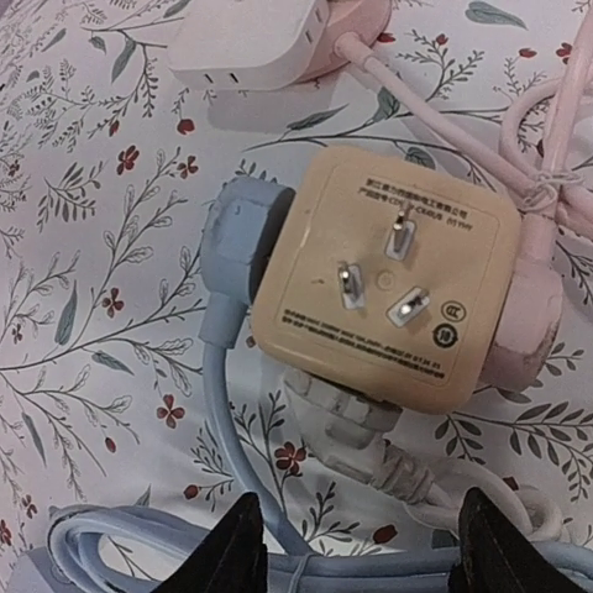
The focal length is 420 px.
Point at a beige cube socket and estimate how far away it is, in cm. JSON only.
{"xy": [382, 293], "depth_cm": 9.6}
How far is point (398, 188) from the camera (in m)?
0.10
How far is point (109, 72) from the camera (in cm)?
22.2
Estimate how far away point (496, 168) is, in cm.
12.8
